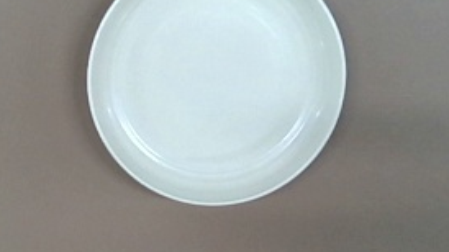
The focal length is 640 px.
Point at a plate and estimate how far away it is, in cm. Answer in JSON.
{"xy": [215, 71], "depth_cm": 50.0}
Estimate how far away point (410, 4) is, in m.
0.49
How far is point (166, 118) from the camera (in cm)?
50.9
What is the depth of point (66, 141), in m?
0.52
